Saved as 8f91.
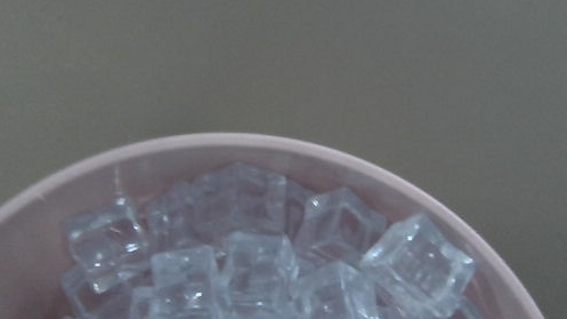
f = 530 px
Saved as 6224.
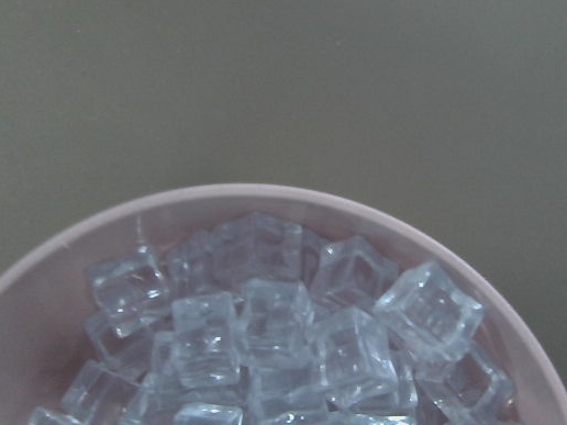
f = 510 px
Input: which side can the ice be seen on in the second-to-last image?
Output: right
